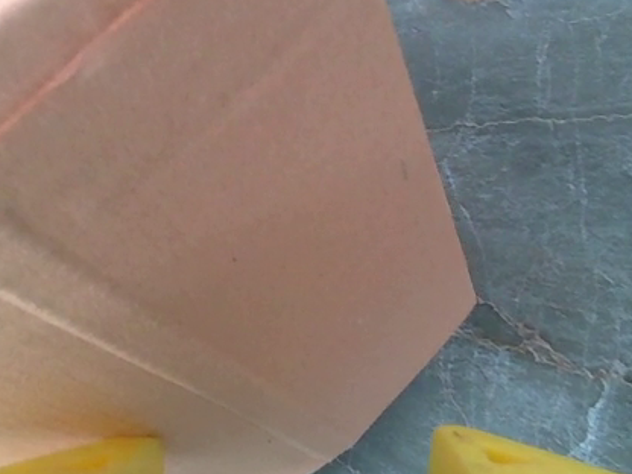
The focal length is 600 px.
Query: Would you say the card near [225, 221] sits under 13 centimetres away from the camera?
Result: yes
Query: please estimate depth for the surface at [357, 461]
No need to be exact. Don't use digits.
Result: sixteen centimetres
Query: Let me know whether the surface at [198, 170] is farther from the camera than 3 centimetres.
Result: yes
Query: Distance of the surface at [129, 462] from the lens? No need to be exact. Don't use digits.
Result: eight centimetres
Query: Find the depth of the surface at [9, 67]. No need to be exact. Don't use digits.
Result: five centimetres
